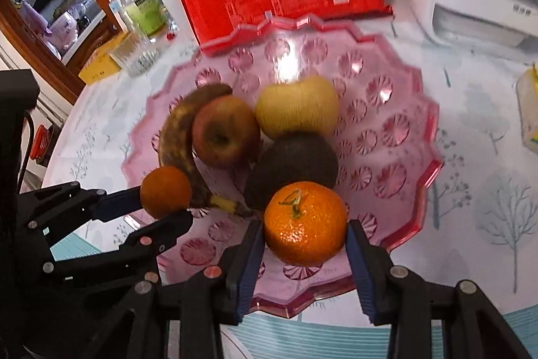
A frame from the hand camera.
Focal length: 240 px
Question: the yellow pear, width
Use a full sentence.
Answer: The true width of the yellow pear is 4.0 centimeters.

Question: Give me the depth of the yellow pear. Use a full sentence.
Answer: The picture puts the yellow pear at a depth of 18.0 centimeters.

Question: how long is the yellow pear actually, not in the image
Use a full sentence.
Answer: The real-world length of the yellow pear comes to approximately 7.0 centimeters.

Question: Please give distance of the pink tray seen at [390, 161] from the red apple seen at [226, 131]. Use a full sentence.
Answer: The Euclidean distance from the pink tray seen at [390, 161] to the red apple seen at [226, 131] measures 13.2 centimeters.

